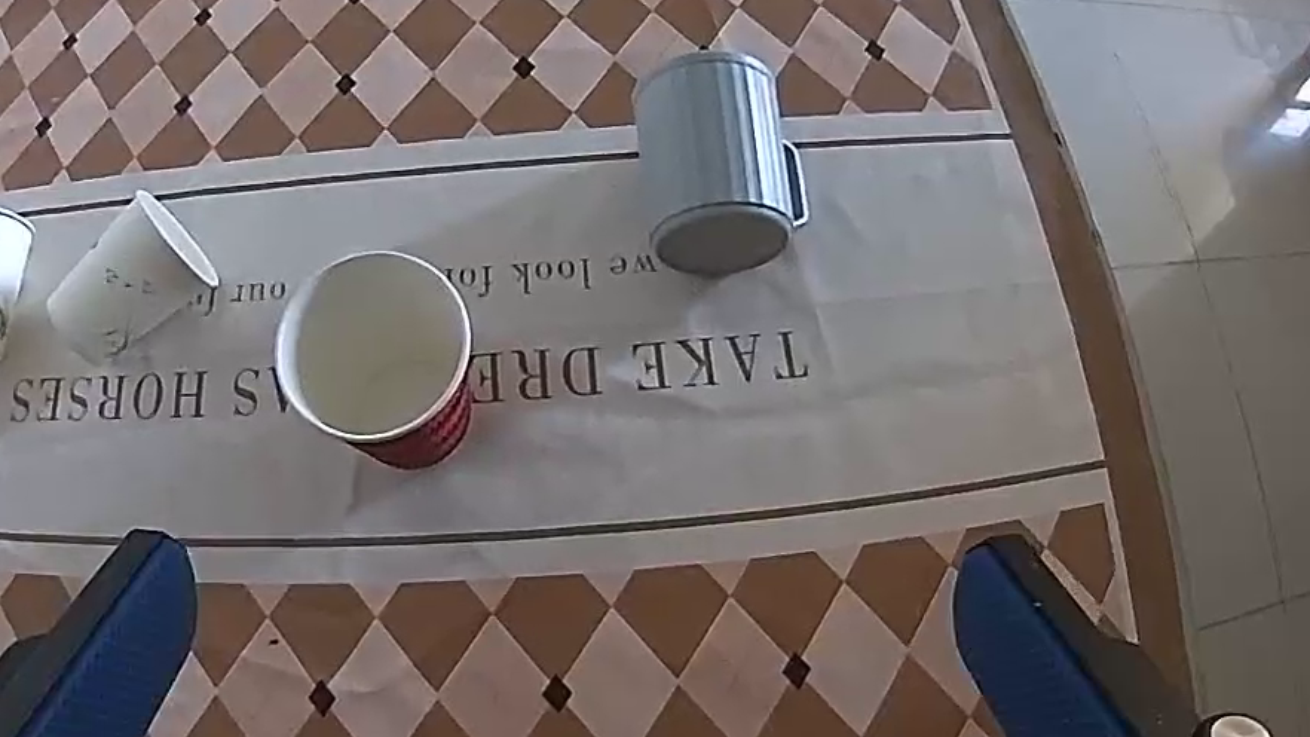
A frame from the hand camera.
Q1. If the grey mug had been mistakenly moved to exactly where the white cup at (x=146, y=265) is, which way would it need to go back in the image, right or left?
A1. right

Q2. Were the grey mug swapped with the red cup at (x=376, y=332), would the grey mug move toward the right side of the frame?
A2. no

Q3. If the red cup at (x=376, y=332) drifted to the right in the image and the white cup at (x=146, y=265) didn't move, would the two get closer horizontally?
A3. no

